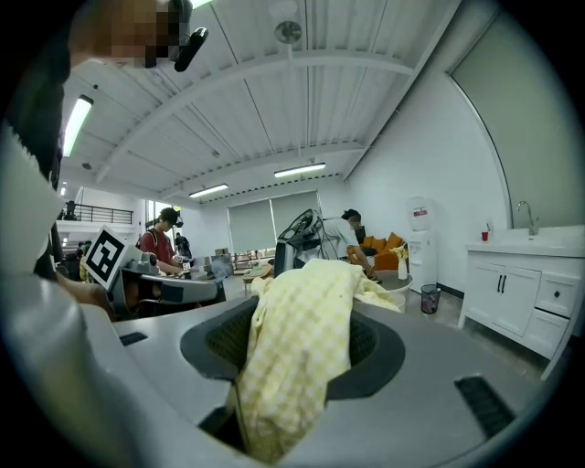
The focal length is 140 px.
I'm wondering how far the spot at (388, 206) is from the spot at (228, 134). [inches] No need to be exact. 128 in
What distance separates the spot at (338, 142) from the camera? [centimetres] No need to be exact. 258 cm
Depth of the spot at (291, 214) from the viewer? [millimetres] 4723 mm
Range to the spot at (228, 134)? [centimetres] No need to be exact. 191 cm
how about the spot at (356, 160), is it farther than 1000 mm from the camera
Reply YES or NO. YES
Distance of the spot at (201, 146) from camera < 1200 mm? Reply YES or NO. NO
